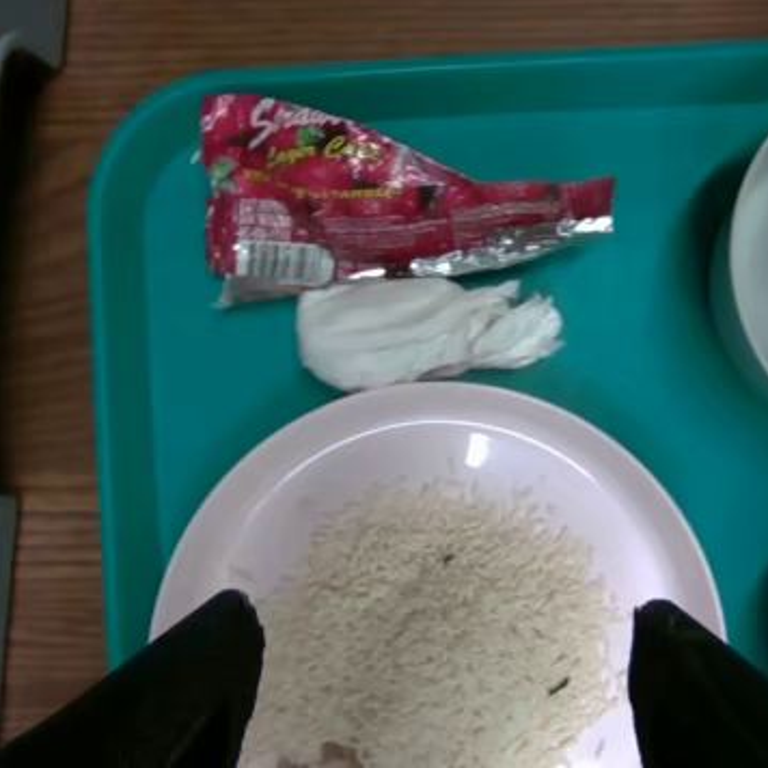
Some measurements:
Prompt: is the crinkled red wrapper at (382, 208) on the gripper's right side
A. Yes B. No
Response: B

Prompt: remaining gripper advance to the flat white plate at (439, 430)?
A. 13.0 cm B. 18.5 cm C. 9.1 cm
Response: A

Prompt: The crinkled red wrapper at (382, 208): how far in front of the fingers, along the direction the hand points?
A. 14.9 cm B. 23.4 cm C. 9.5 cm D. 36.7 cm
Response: A

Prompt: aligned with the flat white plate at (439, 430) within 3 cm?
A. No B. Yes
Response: A

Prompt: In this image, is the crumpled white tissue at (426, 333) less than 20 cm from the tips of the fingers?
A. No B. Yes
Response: B

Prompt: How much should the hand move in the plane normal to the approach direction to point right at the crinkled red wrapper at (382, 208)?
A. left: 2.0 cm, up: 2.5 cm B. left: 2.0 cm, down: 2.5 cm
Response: A

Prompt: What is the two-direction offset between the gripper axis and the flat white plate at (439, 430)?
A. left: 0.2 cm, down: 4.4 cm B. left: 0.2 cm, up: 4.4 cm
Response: A

